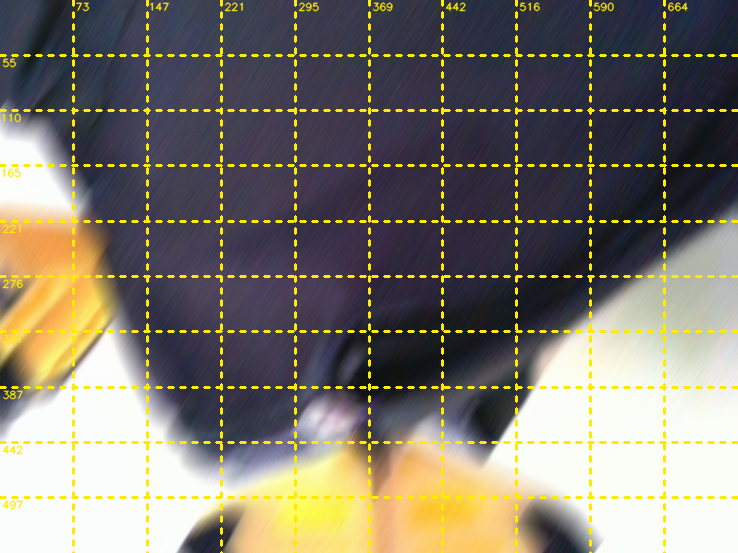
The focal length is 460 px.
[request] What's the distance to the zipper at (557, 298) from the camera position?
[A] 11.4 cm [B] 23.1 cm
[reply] A
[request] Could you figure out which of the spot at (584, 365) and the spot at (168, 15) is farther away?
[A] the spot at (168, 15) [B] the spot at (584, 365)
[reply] A
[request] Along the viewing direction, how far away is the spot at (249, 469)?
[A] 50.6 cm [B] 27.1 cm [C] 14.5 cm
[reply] C
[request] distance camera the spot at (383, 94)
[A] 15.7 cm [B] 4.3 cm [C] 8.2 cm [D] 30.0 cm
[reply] A
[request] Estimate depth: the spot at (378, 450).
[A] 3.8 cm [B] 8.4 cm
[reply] B
